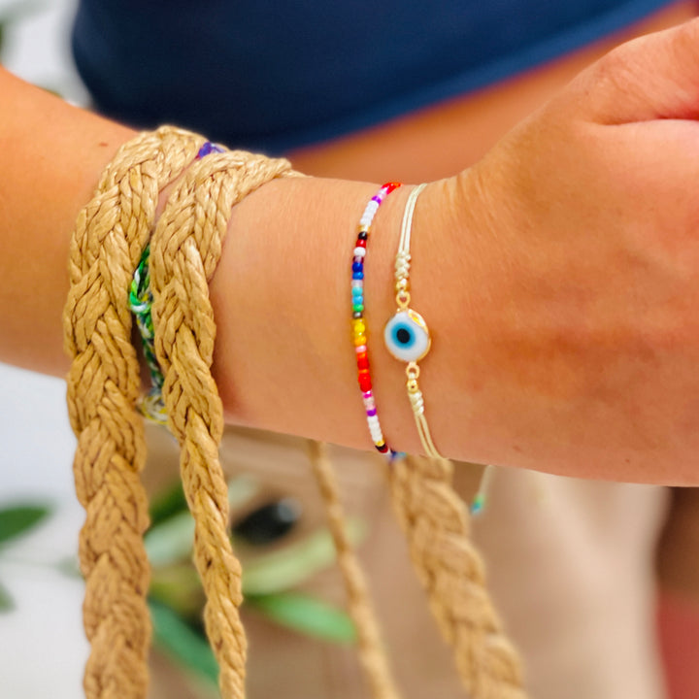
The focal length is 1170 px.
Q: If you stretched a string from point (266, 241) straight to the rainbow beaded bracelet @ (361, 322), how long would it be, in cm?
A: 2.8
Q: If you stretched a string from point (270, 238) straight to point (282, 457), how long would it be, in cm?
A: 12.3
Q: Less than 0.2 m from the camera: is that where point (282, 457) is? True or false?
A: False.
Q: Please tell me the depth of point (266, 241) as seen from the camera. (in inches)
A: 9.7
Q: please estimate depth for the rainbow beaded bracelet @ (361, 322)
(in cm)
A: 23.8
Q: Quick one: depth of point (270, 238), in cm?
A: 24.6
